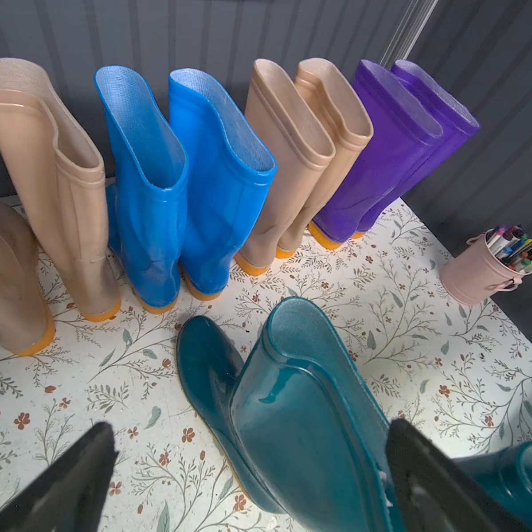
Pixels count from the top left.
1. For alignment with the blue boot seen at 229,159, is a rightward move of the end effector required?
No.
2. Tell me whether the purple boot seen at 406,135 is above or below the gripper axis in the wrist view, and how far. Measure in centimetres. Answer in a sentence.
Moving 5.3 cm up aligns it.
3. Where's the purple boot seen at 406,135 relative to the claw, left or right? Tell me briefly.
Going by the photo, right.
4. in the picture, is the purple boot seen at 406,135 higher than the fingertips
Yes.
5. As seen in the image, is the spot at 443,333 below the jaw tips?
No.
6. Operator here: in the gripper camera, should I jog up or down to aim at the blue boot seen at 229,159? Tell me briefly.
Up, in its own frame.
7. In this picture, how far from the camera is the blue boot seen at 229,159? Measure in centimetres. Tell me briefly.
Looks like 27.4 cm.
